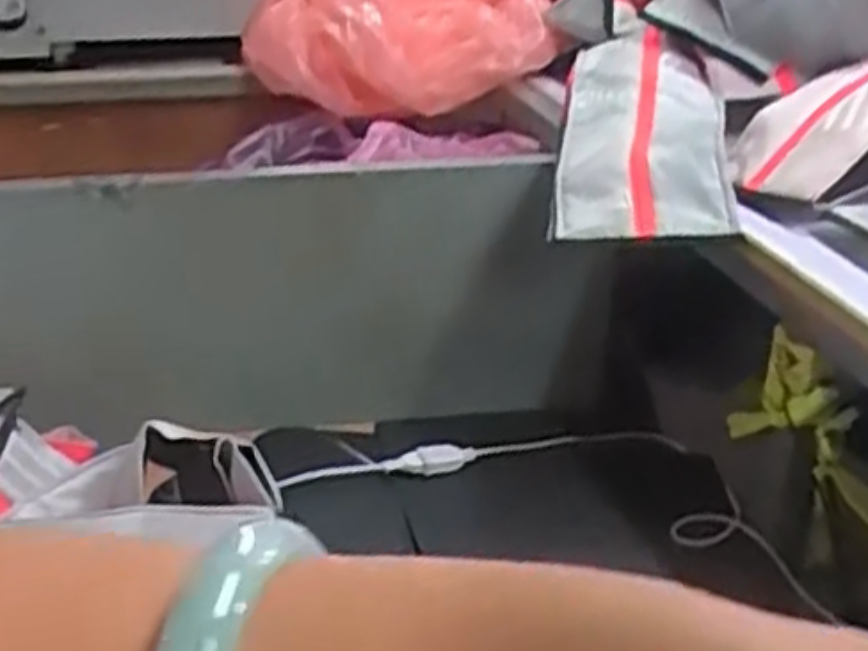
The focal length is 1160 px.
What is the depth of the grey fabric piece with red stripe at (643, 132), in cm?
103.0
